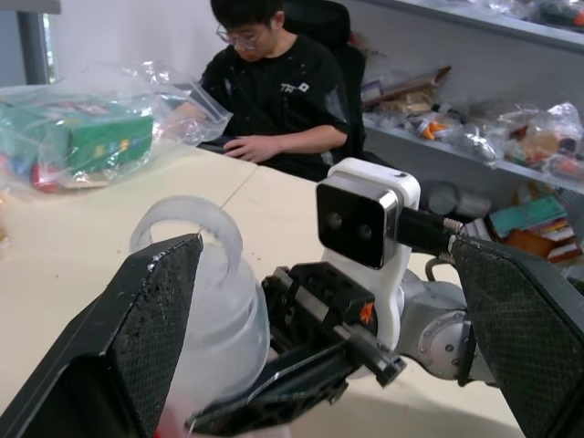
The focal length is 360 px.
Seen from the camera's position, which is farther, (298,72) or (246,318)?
(298,72)

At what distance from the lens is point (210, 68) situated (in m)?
1.122

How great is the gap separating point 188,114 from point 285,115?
54.0 cm

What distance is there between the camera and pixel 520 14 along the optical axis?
1.223 meters

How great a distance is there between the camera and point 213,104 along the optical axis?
640 millimetres

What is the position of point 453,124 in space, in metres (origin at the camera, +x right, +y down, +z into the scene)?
(0.648, -0.385, 1.435)

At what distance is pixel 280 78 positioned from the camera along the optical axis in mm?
1081

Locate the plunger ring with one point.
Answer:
(192, 233)

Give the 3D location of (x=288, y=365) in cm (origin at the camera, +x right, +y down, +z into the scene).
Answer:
(-0.1, 5.3, 13.1)

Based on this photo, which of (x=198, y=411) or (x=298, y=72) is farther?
(x=298, y=72)

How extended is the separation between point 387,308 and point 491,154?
4.688 feet

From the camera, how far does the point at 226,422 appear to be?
0.358ft

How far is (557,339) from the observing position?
6.2 centimetres

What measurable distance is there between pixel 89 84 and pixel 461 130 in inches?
52.16

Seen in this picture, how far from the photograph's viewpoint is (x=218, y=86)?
1.119 meters

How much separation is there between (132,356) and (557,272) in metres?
0.082

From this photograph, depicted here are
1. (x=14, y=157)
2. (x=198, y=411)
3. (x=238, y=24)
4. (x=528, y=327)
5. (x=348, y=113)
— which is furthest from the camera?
(x=348, y=113)

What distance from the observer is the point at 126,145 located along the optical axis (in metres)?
0.502
